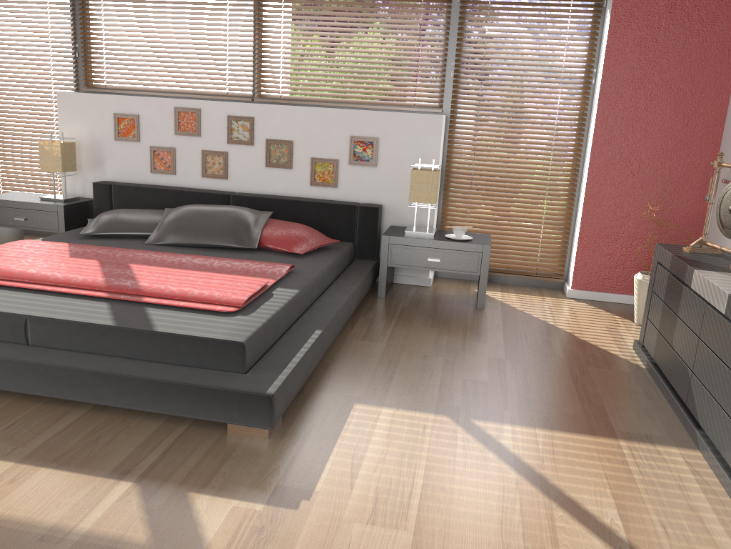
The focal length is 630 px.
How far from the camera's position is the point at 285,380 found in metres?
2.39

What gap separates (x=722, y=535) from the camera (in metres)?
1.93

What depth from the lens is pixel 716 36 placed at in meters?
3.97

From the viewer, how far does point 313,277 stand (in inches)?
134

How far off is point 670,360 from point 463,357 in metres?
0.96

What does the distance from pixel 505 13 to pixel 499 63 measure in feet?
1.08

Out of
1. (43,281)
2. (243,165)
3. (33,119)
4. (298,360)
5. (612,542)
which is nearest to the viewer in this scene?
(612,542)

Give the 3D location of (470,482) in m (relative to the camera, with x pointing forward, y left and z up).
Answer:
(2.12, -0.35, -0.70)

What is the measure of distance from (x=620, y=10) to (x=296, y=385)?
3.23m

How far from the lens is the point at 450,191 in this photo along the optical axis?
15.3 feet

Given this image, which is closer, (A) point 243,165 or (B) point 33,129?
(A) point 243,165

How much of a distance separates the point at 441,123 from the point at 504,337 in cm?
158

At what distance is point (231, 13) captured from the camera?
4.67 meters

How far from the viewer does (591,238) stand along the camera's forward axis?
4390 millimetres

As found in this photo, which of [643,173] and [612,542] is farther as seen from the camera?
[643,173]

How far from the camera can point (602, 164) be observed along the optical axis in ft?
14.0

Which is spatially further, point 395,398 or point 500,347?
point 500,347

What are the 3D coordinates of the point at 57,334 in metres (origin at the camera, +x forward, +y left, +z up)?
(2.53, 1.23, -0.24)

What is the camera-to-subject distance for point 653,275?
3348 millimetres

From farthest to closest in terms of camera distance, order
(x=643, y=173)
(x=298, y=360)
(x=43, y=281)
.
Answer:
(x=643, y=173), (x=43, y=281), (x=298, y=360)

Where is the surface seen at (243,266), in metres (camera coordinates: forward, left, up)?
(3.39, 0.65, 0.04)

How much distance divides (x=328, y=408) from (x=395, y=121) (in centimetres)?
241

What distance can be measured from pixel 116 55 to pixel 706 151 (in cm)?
431
